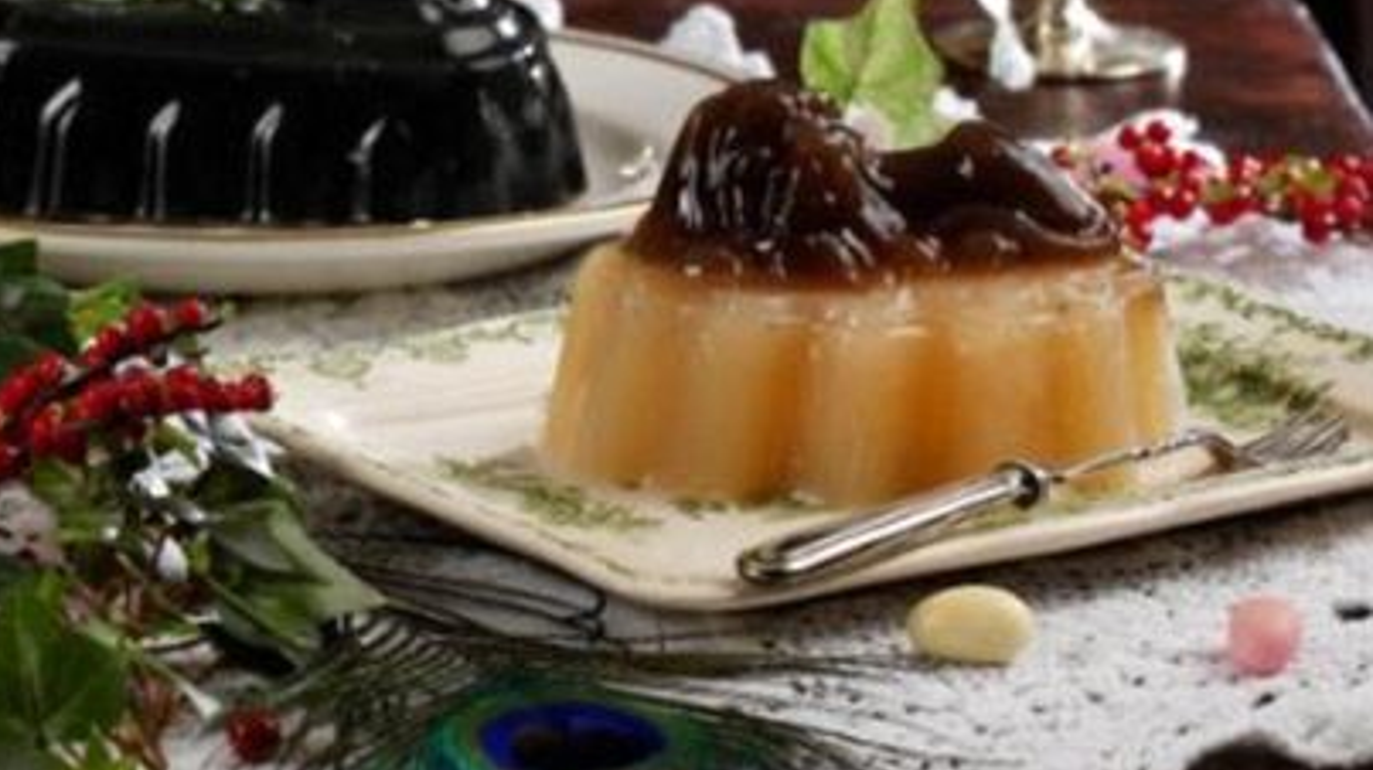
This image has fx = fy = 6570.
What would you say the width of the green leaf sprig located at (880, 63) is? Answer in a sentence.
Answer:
The span of the green leaf sprig located at (880, 63) from edge to edge is 0.05 meters.
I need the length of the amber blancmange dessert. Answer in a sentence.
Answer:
At full length, the amber blancmange dessert measures close to 0.16 meters.
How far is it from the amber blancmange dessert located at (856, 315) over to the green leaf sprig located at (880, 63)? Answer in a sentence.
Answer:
distance from the amber blancmange dessert located at (856, 315) to the green leaf sprig located at (880, 63) is roughly 0.29 meters
